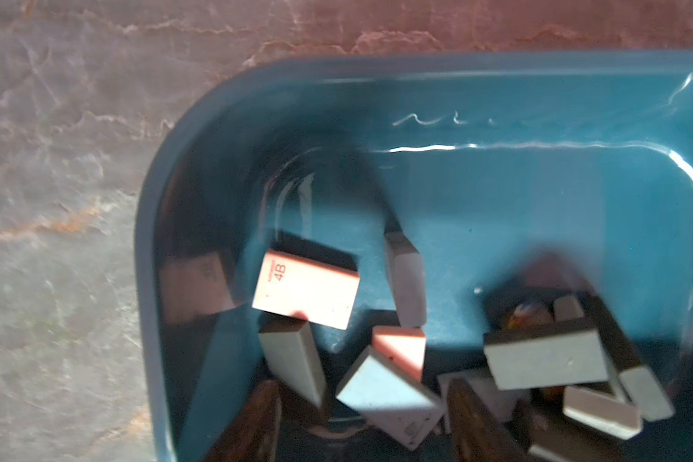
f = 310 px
which way in the cam pic up or down so the jaws face the white eraser @ x=395, y=402
Answer: down
Advance the TCP 2 inches along its approach direction: would it remain short of the white eraser @ x=395, y=402? Yes or no?
Answer: no
The white eraser @ x=395, y=402 sideways from the fingers: how far in inches? Leave out the unit. Positive means left.
Answer: -0.6
Is the grey eraser @ x=553, y=354 to your left, gripper-wise? Yes or no?
Answer: no
How far across, left or right, is the teal storage box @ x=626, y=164 from the jaws in inches? Leave out the unit. Positive means left.
Answer: -5.0
Forward gap along the tool axis between gripper tips and the grey eraser @ x=553, y=354 in inches? Leave out the unit.
Answer: 1.1
